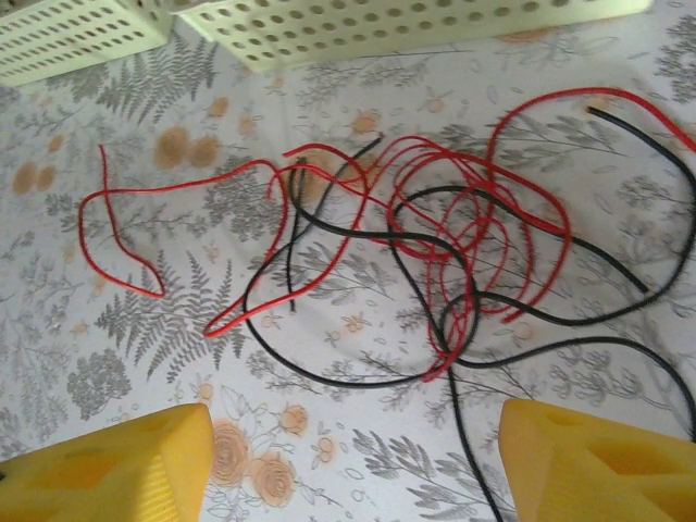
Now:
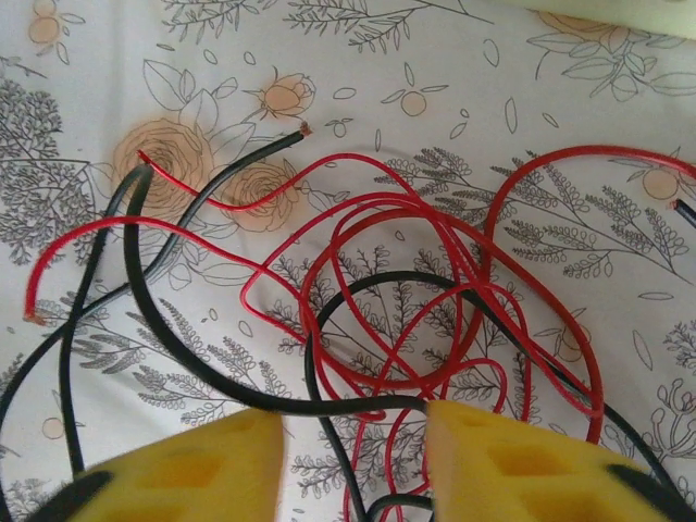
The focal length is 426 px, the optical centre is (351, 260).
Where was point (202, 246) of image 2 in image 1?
[333, 209]
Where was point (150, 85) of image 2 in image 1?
[297, 137]
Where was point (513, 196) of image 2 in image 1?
[501, 137]
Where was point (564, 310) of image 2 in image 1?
[545, 192]
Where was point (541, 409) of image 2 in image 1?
[541, 253]
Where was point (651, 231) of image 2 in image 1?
[594, 132]
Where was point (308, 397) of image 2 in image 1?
[399, 276]
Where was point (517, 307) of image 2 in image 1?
[508, 192]
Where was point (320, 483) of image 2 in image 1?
[413, 324]
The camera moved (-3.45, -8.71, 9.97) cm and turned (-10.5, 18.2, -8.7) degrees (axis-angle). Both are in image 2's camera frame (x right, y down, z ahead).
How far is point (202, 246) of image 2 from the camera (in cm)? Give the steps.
Same point in image 1: (333, 209)
Lens distortion: small
Corrected for the turn = (333, 209) rotated by (10.5, -18.2, 8.7) degrees = (203, 107)
Parallax in y = 107 - 246 = -139 px
Pixels from centre = 107 - 260 = -153 px
Depth = (focal length × move down - pixels from centre × move ahead) / parallax = (426 × (-8.71) - (-153) × 9.97) / (-139) = (-3710.46 - (-1525.41)) / (-139) = -2185.05 / (-139) = 15.7 cm
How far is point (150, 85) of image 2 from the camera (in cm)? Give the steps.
Same point in image 1: (297, 137)
Lens distortion: small
Corrected for the turn = (297, 137) rotated by (10.5, -18.2, 8.7) degrees = (168, 10)
Parallax in y = 10 - 85 = -75 px
Pixels from centre = 10 - 260 = -250 px
Depth = (focal length × move down - pixels from centre × move ahead) / parallax = (426 × (-8.71) - (-250) × 9.97) / (-75) = (-3710.46 - (-2492.5)) / (-75) = -1217.96 / (-75) = 16.2 cm
